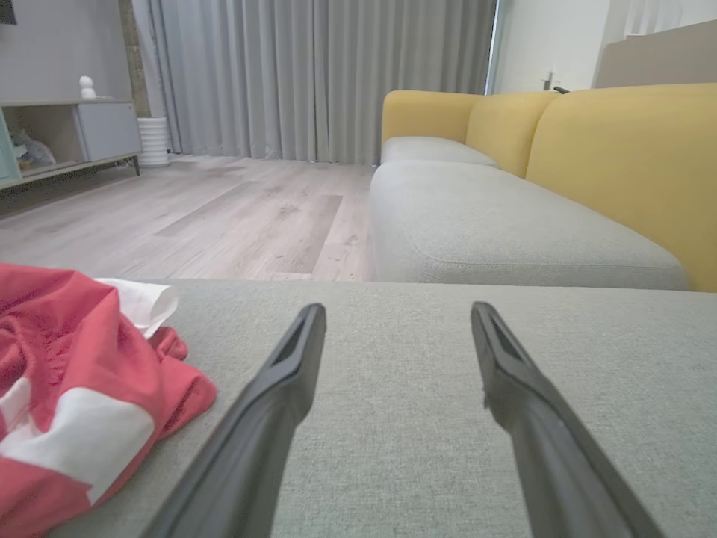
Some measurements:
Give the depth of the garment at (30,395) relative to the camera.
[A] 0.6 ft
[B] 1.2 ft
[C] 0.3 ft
A
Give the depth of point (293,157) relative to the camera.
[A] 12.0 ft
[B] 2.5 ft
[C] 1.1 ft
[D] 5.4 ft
A
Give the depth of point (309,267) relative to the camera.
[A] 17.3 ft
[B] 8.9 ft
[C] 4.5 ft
C
